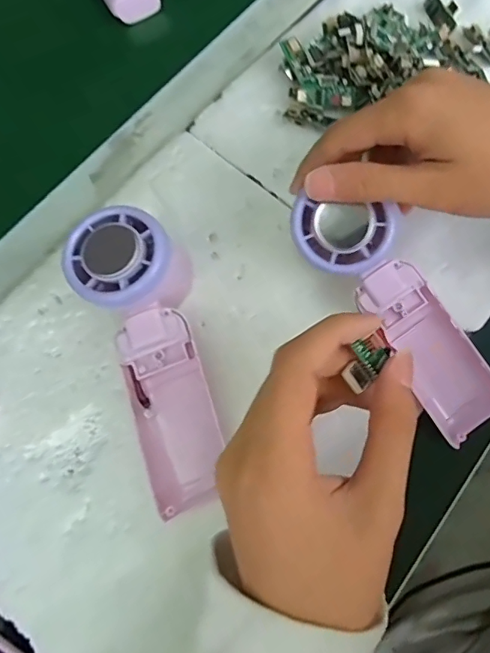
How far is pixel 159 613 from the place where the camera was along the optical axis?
0.289 m

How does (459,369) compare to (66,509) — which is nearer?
(459,369)

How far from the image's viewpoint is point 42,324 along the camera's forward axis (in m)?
0.339

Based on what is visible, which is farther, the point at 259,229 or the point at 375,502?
the point at 259,229

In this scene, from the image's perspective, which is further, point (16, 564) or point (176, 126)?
point (176, 126)

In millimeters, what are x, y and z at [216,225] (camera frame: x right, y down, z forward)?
(-16, -71, 328)

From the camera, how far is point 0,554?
0.317 metres

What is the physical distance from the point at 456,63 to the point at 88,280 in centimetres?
28.4

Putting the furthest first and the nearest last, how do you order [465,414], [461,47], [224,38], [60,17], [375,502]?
[60,17] → [224,38] → [461,47] → [465,414] → [375,502]

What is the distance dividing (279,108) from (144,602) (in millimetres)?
312

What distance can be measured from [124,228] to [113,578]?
18.6 centimetres

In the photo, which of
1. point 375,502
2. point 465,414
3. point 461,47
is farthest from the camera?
point 461,47

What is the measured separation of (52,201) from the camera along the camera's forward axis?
36.6cm

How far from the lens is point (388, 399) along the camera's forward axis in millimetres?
204

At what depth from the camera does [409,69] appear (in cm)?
28.9

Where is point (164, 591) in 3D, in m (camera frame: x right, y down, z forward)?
(-0.036, 0.133, 0.289)

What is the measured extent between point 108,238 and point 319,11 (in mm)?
260

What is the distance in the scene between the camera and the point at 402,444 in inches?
7.86

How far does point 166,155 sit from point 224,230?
76 mm

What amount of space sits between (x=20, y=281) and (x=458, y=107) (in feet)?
0.982

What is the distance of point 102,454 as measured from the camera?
0.315 meters

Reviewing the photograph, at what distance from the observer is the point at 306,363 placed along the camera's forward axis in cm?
19.3

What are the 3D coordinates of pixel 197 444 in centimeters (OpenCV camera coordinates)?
(-2.2, 6.2, 29.3)
